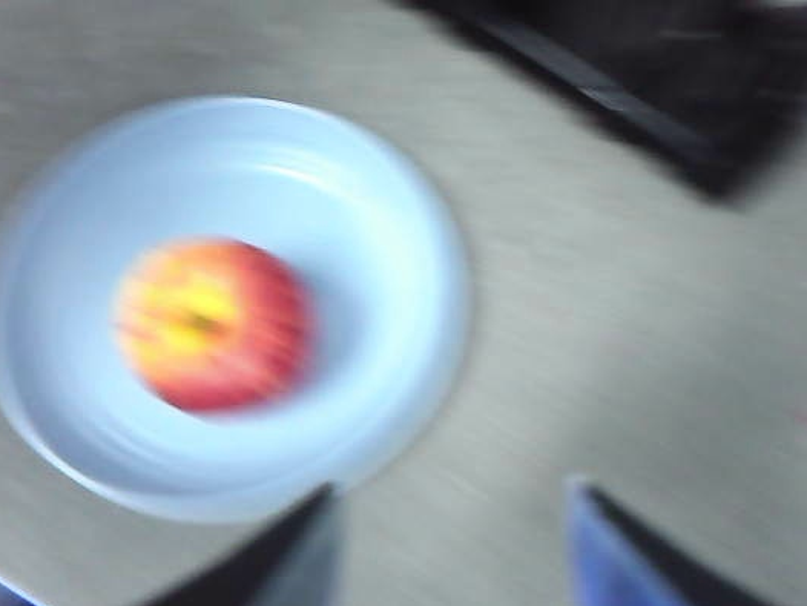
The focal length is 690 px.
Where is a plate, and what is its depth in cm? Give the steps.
Position in the image: (286, 177)
Edges: (223, 98), (223, 520)
Apparent span = 520 - 98 = 422 px
True span ~ 19.7 cm
Depth = focal length * true span / apparent span = 690 * 19.7 / 422 = 32.2 cm
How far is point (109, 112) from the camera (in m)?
0.35
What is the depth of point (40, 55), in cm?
35.5
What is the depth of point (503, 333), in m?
0.34
